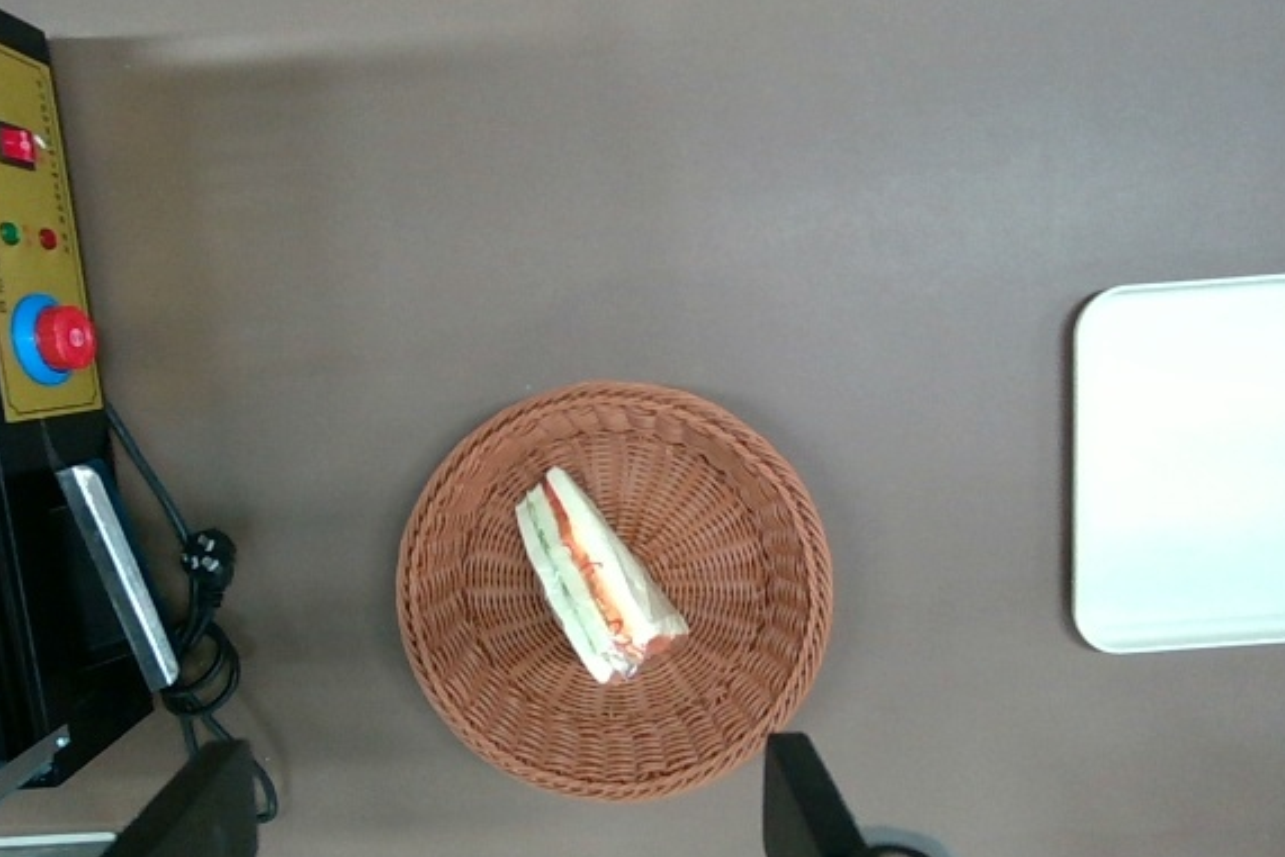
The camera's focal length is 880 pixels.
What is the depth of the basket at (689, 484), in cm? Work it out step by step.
Physical size: about 29.3 cm
Opposite edges: (399, 591), (831, 591)
Size in the image = 831 - 399 = 432 px
Depth = focal length * physical size / size in the image = 880 * 29.3 / 432 = 59.7 cm
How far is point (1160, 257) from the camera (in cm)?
60.5
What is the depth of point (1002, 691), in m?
0.648
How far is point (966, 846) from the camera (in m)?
0.664
